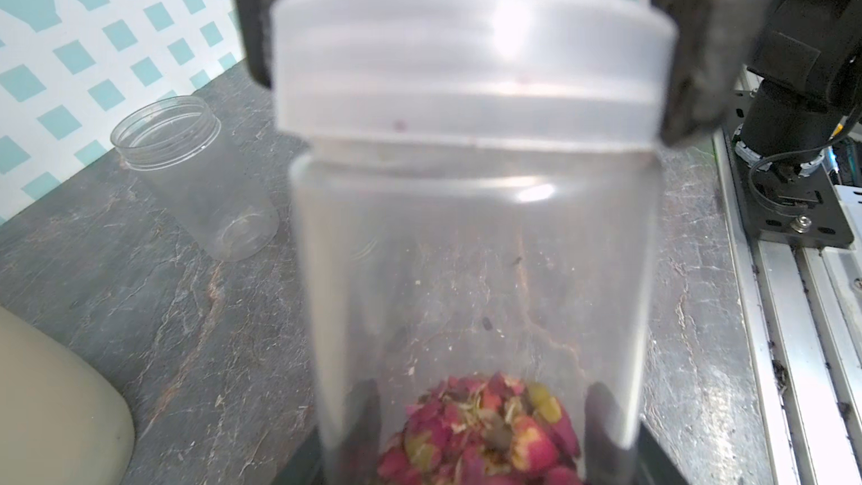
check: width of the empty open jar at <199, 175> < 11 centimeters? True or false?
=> true
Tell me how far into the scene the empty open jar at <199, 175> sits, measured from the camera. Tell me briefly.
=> The camera is 27.8 centimeters from the empty open jar at <199, 175>.
